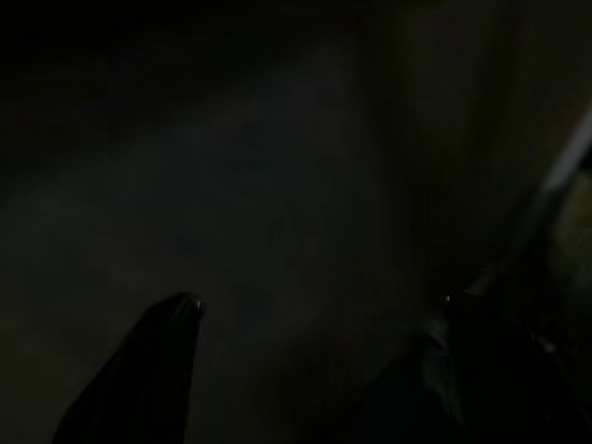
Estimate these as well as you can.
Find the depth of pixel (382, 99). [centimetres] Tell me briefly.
Pixel (382, 99) sits 31.3 cm from the camera.

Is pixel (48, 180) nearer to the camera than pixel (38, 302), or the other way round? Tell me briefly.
For pixel (38, 302) versus pixel (48, 180), closer to the camera is pixel (48, 180).

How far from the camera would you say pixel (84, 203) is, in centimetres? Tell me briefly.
Pixel (84, 203) has a depth from the camera of 20.0 cm.

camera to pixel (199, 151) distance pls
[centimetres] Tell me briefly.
The camera is separated from pixel (199, 151) by 22.8 cm.

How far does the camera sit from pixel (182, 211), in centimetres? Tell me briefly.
The estimated depth of pixel (182, 211) from the camera is 24.4 cm.

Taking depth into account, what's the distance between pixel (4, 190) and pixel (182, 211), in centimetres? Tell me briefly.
The distance from pixel (4, 190) to pixel (182, 211) is 8.4 cm.

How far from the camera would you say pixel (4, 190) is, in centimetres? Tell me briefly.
The estimated depth of pixel (4, 190) from the camera is 17.3 cm.

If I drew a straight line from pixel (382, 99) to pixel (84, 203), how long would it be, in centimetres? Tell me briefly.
The straight-line distance between pixel (382, 99) and pixel (84, 203) is 18.2 cm.

